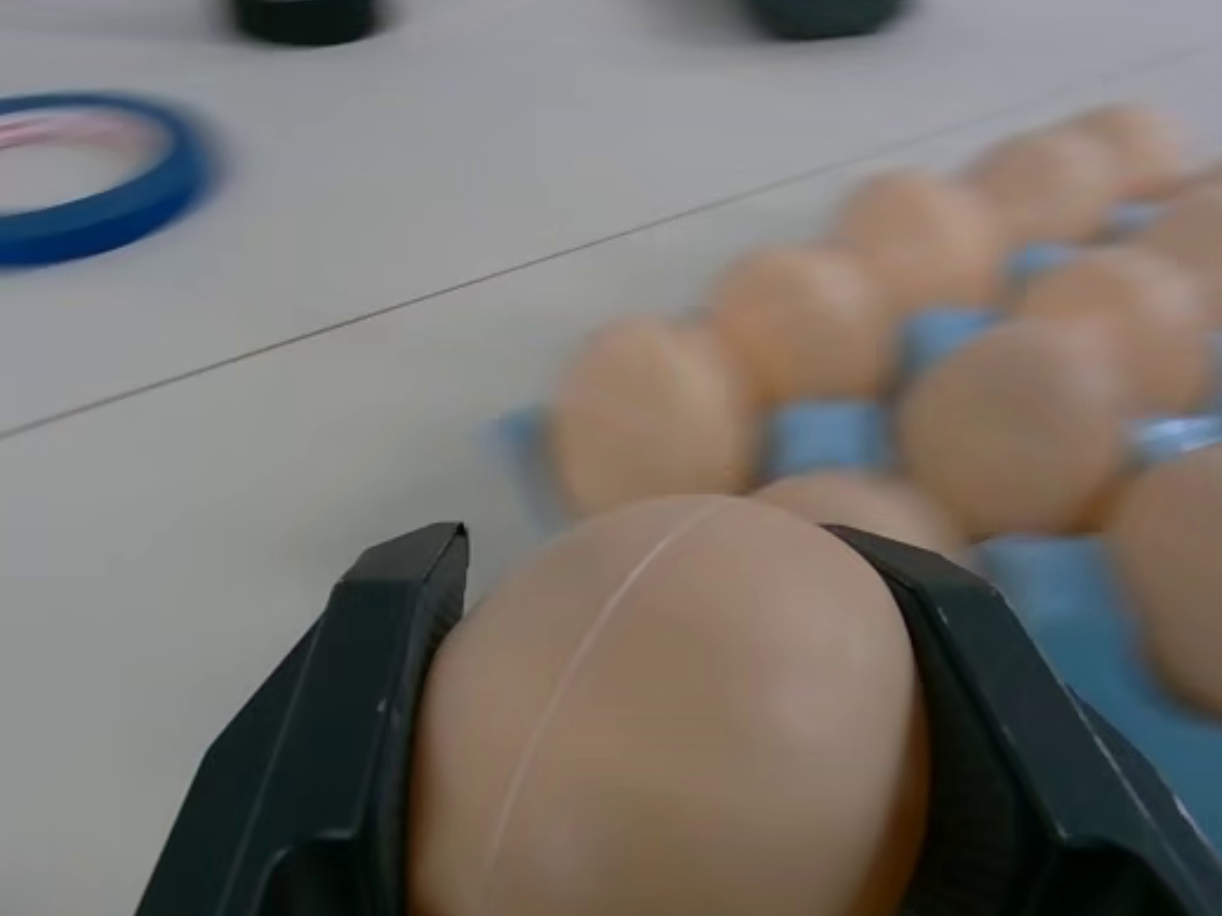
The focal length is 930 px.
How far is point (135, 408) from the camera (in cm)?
22.4
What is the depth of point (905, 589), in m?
0.079
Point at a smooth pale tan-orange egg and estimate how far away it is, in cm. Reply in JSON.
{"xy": [672, 775], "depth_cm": 6.3}
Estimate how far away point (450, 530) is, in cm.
9.4
